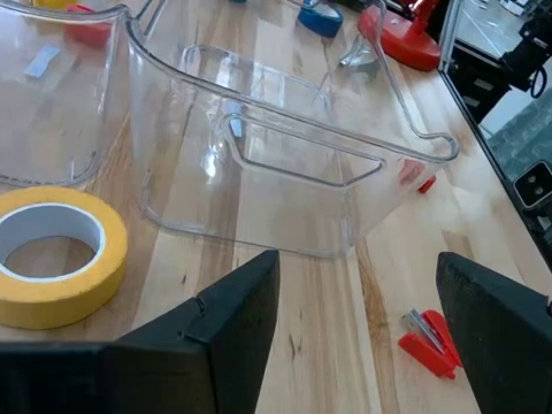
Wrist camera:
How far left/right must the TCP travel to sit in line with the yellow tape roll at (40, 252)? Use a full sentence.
The side-to-side move that centers the gripper on the yellow tape roll at (40, 252) is 15.5 centimetres left.

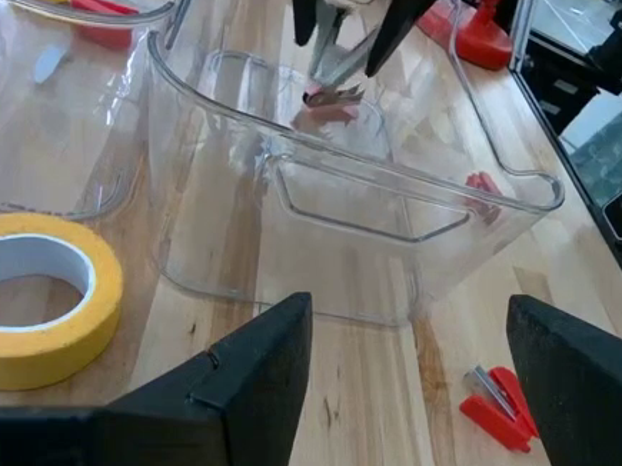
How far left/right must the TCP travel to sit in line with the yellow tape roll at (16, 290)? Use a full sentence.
The side-to-side move that centers the gripper on the yellow tape roll at (16, 290) is 15.5 centimetres left.

